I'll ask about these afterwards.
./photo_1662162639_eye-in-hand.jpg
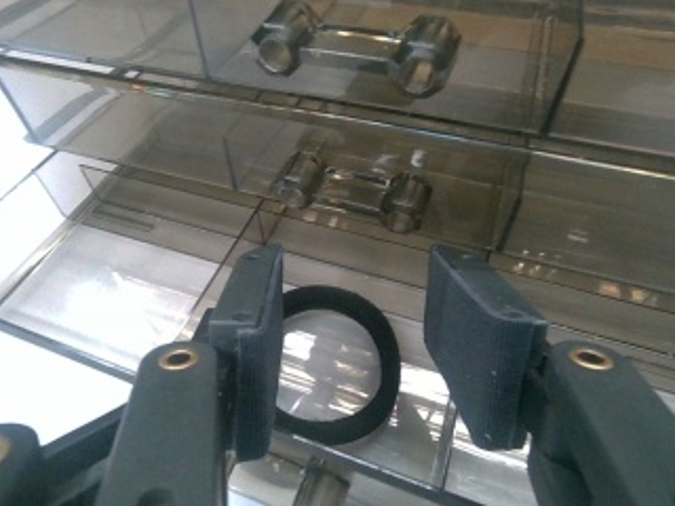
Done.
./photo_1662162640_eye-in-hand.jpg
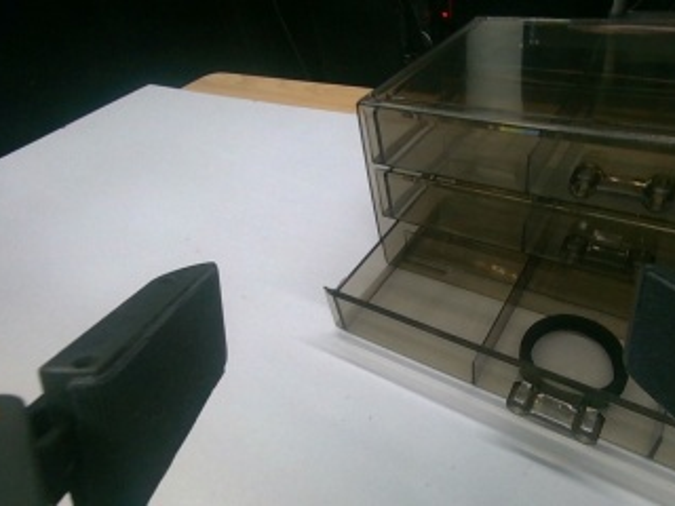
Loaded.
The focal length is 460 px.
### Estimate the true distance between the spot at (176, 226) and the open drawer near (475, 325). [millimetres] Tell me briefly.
I get 235 millimetres.

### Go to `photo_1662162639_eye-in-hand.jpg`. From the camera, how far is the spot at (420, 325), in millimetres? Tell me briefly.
142 millimetres or so.

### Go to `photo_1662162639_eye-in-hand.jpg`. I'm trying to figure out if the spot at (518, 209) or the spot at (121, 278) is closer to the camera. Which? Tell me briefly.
The spot at (518, 209), it seems.

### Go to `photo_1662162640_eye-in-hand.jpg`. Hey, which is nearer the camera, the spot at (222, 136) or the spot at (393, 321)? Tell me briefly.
The nearer one is the spot at (393, 321).

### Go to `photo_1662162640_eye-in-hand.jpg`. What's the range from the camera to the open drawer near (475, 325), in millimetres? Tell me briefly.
226 millimetres.

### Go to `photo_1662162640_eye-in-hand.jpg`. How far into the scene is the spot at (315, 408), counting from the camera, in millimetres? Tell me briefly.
Around 213 millimetres.

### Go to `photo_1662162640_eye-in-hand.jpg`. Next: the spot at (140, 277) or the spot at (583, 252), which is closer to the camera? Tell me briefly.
Pretty sure it's the spot at (583, 252).

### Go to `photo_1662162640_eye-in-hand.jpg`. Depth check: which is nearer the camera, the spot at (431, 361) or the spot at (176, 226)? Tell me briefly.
Pretty sure it's the spot at (431, 361).

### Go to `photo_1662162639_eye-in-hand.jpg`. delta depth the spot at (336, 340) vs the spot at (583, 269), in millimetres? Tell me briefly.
30 millimetres behind.

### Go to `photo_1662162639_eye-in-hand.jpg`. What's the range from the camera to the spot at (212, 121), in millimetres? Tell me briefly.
Looks like 110 millimetres.

